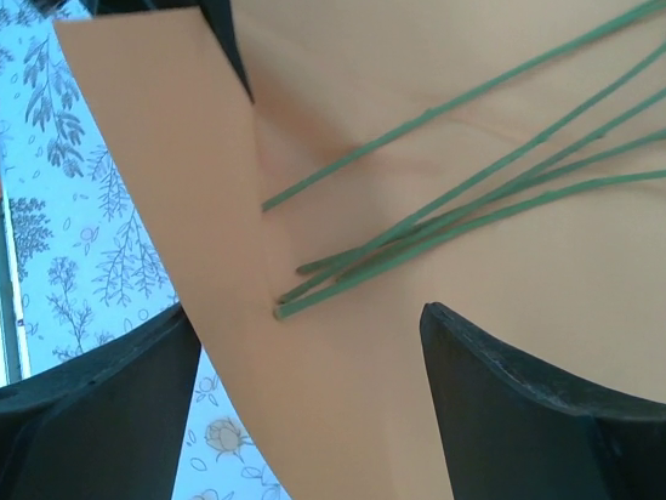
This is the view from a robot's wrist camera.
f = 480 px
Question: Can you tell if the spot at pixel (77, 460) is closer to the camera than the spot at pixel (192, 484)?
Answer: Yes.

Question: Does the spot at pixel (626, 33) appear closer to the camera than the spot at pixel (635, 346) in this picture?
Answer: No.

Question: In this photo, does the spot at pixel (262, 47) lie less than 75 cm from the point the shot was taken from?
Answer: Yes.

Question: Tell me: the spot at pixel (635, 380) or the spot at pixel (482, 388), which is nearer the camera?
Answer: spot at pixel (482, 388)

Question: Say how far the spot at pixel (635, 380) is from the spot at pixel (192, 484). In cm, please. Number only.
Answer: 26.2

